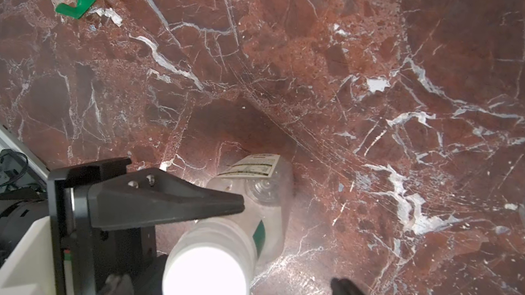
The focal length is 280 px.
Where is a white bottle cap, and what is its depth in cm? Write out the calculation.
Position in the image: (208, 274)
Endpoints: (166, 265), (250, 284)
Apparent size = √((250 - 166)² + (284 - 265)²) = 86 px
Actual size ≈ 3.8 cm
Distance from the camera = focal length × actual size / apparent size = 280 × 3.8 / 86 = 12.4 cm
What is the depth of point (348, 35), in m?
0.29
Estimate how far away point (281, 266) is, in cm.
32.4
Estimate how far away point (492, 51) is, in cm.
25.7
